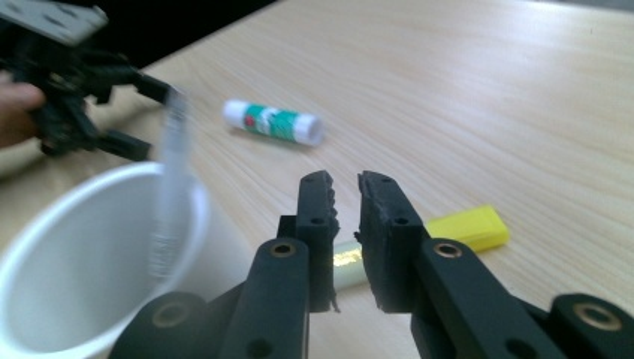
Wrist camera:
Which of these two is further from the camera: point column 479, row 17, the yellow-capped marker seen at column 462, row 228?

point column 479, row 17

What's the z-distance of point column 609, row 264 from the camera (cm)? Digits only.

17.0

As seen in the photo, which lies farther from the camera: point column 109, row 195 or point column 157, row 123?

point column 157, row 123

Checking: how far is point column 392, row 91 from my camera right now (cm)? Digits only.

30.9

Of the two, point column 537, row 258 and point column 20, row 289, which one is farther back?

point column 537, row 258

